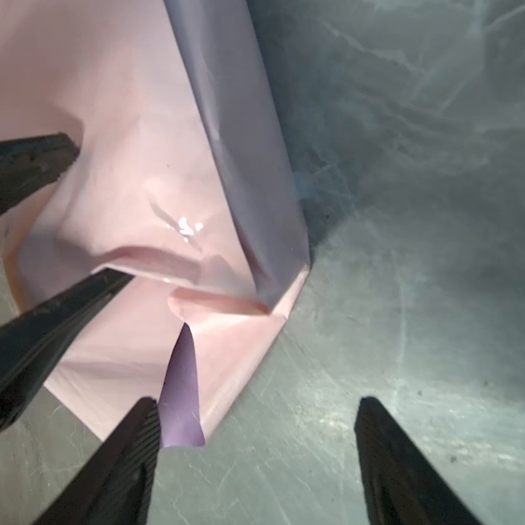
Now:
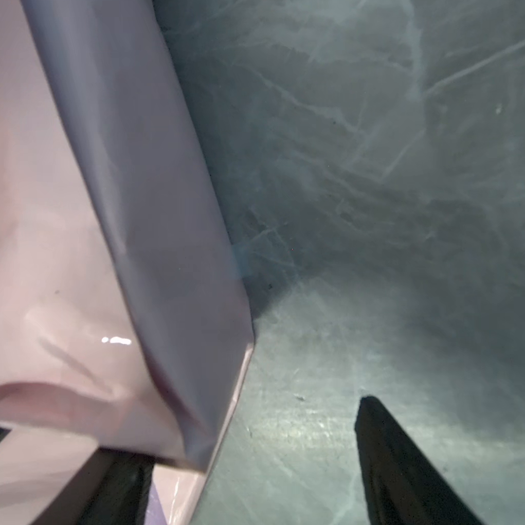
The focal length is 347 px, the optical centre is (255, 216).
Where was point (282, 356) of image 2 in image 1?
[335, 280]
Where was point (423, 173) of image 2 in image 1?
[480, 104]
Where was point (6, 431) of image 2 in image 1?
[124, 276]
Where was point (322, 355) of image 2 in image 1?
[373, 277]
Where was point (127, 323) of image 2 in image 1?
[219, 188]
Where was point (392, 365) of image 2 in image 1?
[439, 285]
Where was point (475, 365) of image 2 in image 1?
[522, 284]
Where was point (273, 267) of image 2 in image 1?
[331, 199]
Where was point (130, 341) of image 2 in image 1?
[220, 204]
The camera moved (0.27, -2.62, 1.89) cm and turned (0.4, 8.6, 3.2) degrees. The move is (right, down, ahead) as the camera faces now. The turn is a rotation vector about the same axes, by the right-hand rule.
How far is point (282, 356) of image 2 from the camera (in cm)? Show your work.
Match in image 1: (335, 280)
Lens distortion: small, but non-square pixels can throw off triangulation
Depth ≈ 13.8 cm
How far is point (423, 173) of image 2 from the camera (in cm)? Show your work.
Match in image 1: (480, 104)
Lens distortion: small, but non-square pixels can throw off triangulation
Depth ≈ 11.2 cm
